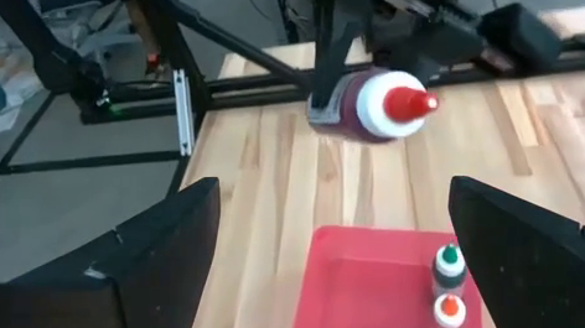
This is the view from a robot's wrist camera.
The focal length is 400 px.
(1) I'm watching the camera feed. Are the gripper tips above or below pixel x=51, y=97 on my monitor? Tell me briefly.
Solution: In the picture, the gripper tips are below pixel x=51, y=97.
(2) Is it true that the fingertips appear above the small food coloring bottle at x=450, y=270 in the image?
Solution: Yes.
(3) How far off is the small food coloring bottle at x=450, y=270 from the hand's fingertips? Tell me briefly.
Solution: Looks like 33.7 centimeters.
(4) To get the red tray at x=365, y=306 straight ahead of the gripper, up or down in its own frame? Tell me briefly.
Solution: Shift down.
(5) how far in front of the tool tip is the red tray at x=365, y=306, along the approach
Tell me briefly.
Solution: About 27.9 centimeters.
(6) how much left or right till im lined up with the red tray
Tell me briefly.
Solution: Should be 5.8 centimeters to the right.
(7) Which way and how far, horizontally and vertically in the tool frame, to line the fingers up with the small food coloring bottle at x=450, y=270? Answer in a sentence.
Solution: It's 13.1 centimeters to the right and 21.3 centimeters down in the gripper's frame.
